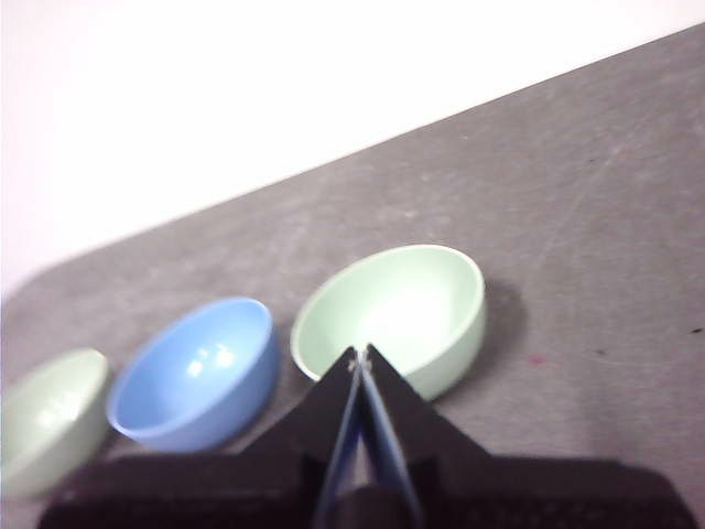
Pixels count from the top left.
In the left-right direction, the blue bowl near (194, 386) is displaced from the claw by 14 cm left.
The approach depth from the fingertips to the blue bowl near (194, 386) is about 25 cm.
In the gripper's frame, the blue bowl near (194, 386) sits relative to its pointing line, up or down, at 18 cm down.
